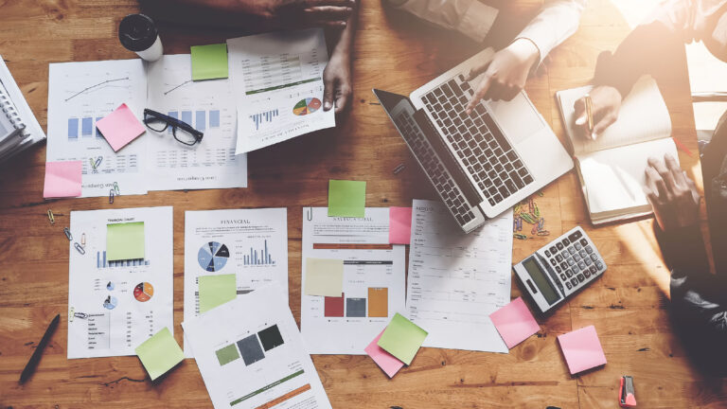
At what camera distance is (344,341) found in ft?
3.79

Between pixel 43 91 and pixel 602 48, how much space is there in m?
1.48

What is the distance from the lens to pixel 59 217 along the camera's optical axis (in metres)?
1.17

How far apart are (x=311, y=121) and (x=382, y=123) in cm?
19

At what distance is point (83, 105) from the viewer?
1.19 metres

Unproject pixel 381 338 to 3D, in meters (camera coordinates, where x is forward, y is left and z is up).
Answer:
(1.15, -0.05, -0.34)

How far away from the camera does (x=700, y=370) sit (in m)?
1.15

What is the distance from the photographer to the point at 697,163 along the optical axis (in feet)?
3.94

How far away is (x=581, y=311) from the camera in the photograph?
3.84 feet

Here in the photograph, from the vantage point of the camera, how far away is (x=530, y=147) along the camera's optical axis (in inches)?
45.7

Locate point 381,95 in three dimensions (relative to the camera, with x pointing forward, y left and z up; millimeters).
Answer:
(1081, -41, 259)

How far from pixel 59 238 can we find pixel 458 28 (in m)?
1.16

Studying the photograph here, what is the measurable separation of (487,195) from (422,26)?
485 millimetres

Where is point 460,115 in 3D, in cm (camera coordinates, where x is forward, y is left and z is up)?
(114, -24, 22)

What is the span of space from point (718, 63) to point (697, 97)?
0.17m

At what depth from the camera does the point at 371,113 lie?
1200mm

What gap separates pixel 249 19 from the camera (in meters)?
1.18

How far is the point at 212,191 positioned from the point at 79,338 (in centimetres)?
49
